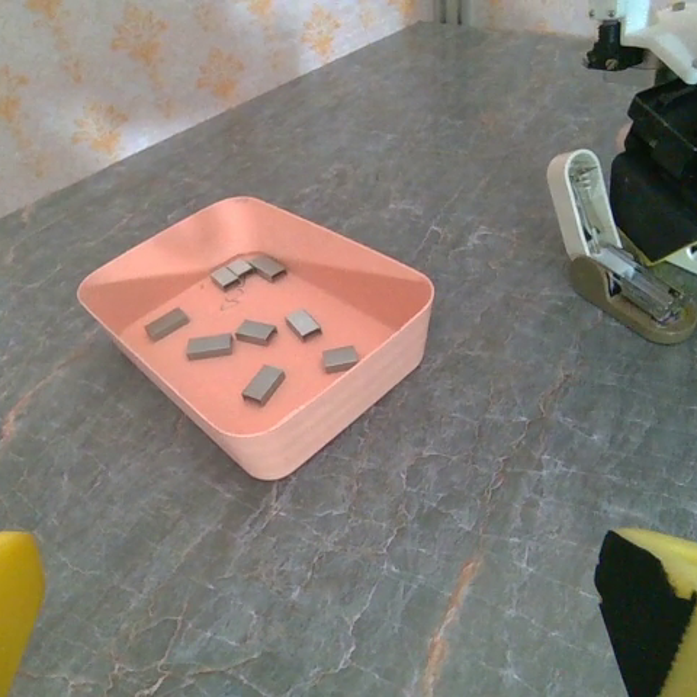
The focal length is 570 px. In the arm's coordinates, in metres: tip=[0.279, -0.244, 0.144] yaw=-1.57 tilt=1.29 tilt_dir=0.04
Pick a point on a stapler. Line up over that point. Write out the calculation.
Stapler: pixel (614, 260)
Going straight down, the gripper lands: below the picture
Offset right in the picture ~ 0.147 m
Offset up in the picture ~ 0.214 m
Picture right, in the arm's axes = (cos(yaw), sin(yaw)) = (cos(-1.57), sin(-1.57)) = (0.001, -1.000)
Picture up, in the arm's axes = (-sin(yaw), cos(yaw)) = (1.000, 0.001)
Move = offset right * picture right + offset up * picture up = 0.147 * (0.001, -1.000) + 0.214 * (1.000, 0.001) = (0.214, -0.147) m
New position = tip + move = (0.279, -0.244) + (0.214, -0.147) = (0.493, -0.391) m
Length of the move = sqrt(0.214**2 + (-0.147)**2) = 0.260 m
Lined up before the move (within 0.02 m)? 0.260 >= 0.02, so no
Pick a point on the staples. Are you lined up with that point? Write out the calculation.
Staples: pixel (256, 331)
Going straight down, the gripper lands: below the picture
Offset right in the picture ~ -0.053 m
Offset up in the picture ~ 0.210 m
Picture right, in the arm's axes = (cos(yaw), sin(yaw)) = (cos(-1.57), sin(-1.57)) = (0.001, -1.000)
Picture up, in the arm's axes = (-sin(yaw), cos(yaw)) = (1.000, 0.001)
Move = offset right * picture right + offset up * picture up = -0.053 * (0.001, -1.000) + 0.210 * (1.000, 0.001) = (0.210, 0.053) m
New position = tip + move = (0.279, -0.244) + (0.210, 0.053) = (0.489, -0.191) m
Length of the move = sqrt(0.210**2 + 0.053**2) = 0.217 m
Lined up (within 0.02 m)? 0.217 >= 0.02, so no
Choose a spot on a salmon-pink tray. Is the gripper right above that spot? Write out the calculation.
Salmon-pink tray: pixel (315, 424)
Going straight down, the gripper lands: below the picture
Offset right in the picture ~ -0.015 m
Offset up in the picture ~ 0.121 m
Picture right, in the arm's axes = (cos(yaw), sin(yaw)) = (cos(-1.57), sin(-1.57)) = (0.001, -1.000)
Picture up, in the arm's axes = (-sin(yaw), cos(yaw)) = (1.000, 0.001)
Move = offset right * picture right + offset up * picture up = -0.015 * (0.001, -1.000) + 0.121 * (1.000, 0.001) = (0.121, 0.015) m
New position = tip + move = (0.279, -0.244) + (0.121, 0.015) = (0.400, -0.229) m
Length of the move = sqrt(0.121**2 + 0.015**2) = 0.122 m
Lined up (within 0.02 m)? 0.122 >= 0.02, so no
